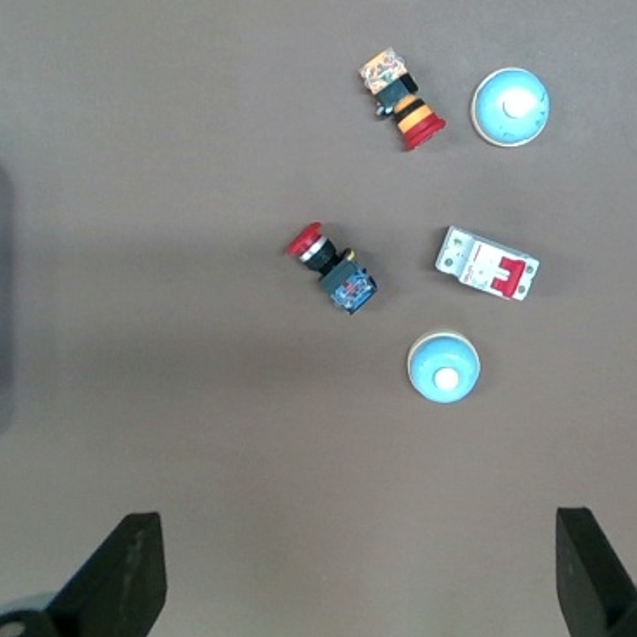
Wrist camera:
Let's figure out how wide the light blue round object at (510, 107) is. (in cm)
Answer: about 6.0 centimetres
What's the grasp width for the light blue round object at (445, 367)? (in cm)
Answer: about 5.9 centimetres
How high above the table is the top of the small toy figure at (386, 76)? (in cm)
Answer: about 3.3 centimetres
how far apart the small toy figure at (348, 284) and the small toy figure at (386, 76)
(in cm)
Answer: about 17.2 centimetres
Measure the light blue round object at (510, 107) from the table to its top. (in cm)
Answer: about 4.1 centimetres
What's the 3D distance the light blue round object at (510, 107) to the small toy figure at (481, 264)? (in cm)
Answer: about 12.5 centimetres
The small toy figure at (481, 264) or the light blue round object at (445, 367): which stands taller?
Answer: the small toy figure
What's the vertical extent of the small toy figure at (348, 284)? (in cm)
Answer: about 3.0 centimetres
